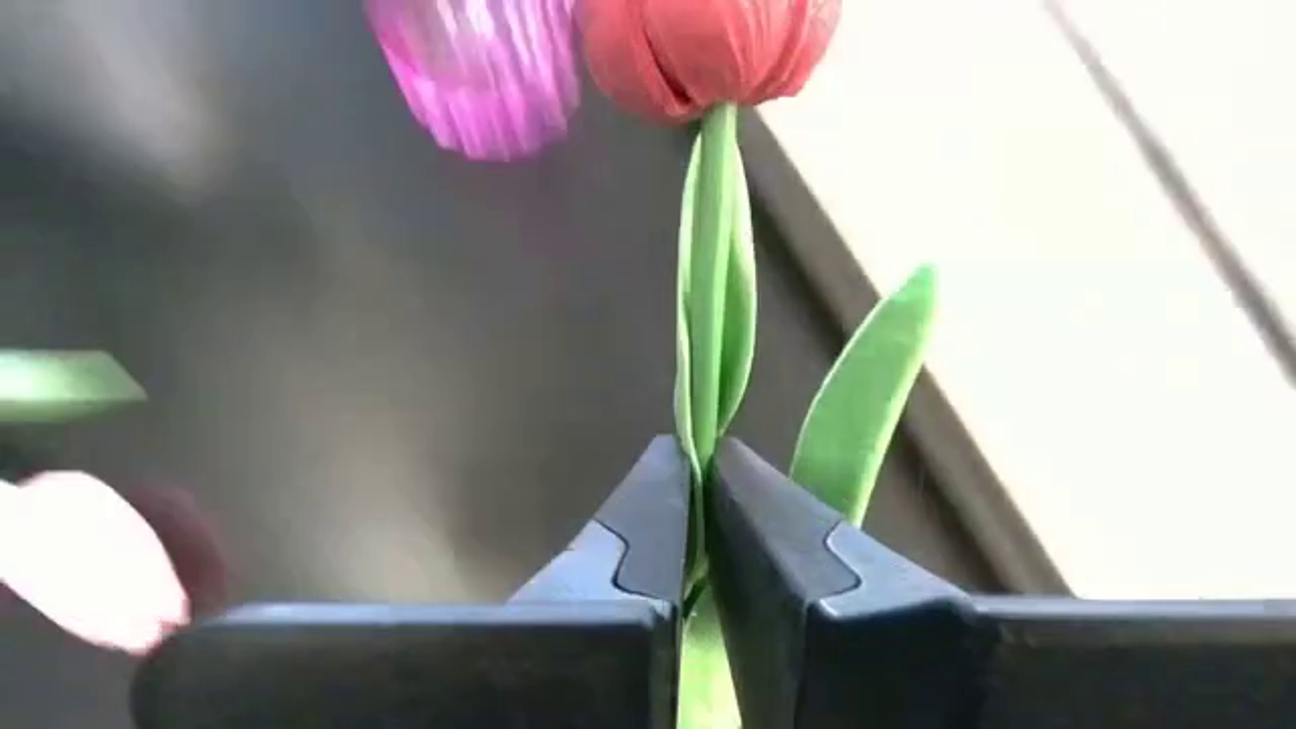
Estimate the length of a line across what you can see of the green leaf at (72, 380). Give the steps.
Actual size ~ 2.1 cm
Edges: (72, 353), (72, 418)
Apparent size = 418 - 353 = 65 px
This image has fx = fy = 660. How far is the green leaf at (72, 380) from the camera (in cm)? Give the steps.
Distance from the camera = focal length * actual size / apparent size = 660 * 2.1 / 65 = 21.3 cm
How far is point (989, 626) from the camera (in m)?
0.04
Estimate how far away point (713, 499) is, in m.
0.09
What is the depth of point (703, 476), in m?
0.09
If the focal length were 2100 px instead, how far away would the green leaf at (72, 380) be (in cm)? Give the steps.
Distance from the camera = focal length * actual size / apparent size = 2100 * 2.1 / 65 = 67.8 cm
